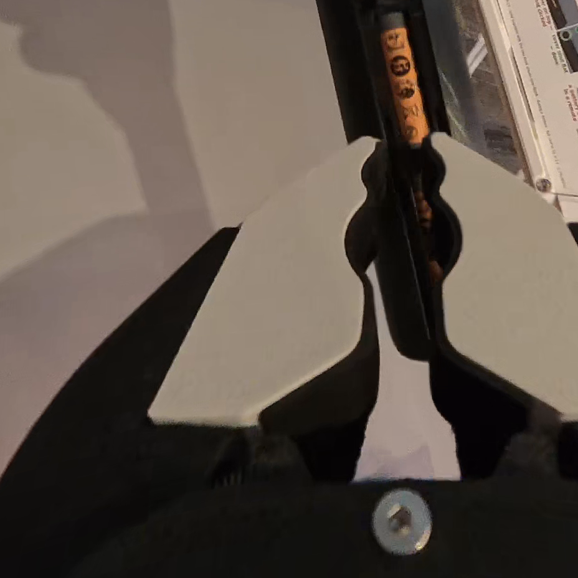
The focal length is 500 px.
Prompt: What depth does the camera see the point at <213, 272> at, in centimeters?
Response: 9.3 cm

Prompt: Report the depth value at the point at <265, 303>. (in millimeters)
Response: 86 mm

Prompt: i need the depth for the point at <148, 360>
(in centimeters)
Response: 8.2 cm

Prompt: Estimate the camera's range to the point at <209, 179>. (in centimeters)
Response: 35.2 cm

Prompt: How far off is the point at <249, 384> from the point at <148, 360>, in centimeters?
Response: 1.6 cm

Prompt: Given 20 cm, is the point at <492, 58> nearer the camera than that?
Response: No

